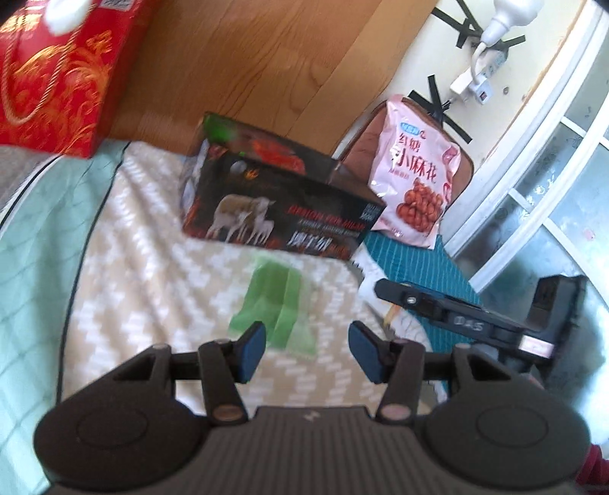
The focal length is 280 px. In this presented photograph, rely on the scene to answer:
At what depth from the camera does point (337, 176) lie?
309 mm

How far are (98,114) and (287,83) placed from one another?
9.96 inches

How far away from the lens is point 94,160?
0.723 feet

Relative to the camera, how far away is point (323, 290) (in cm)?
26.6

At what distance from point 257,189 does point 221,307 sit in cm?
9.6

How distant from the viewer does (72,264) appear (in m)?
0.136

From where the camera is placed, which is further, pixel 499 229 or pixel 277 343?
pixel 499 229

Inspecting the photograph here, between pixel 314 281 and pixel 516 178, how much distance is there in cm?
63.9

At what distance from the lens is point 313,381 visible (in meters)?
0.183

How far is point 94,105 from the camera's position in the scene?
0.611 ft

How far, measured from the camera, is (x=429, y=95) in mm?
427

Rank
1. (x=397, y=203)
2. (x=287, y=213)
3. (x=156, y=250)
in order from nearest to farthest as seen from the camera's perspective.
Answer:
(x=156, y=250) < (x=287, y=213) < (x=397, y=203)

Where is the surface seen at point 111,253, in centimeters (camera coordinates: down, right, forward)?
(-0.6, -13.9, 16.1)

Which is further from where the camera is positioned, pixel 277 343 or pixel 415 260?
pixel 415 260

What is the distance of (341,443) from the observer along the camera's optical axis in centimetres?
4.9

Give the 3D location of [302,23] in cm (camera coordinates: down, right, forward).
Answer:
(-31.0, -1.2, 27.2)

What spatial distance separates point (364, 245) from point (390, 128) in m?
0.199

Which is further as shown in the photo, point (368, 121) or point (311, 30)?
point (368, 121)

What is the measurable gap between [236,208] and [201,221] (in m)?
0.031

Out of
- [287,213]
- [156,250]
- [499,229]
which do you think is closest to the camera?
[156,250]

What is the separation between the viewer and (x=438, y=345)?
0.299m

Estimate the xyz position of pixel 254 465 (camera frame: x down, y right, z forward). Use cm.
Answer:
(3.8, -1.1, 4.2)

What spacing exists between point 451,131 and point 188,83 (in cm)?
50.5
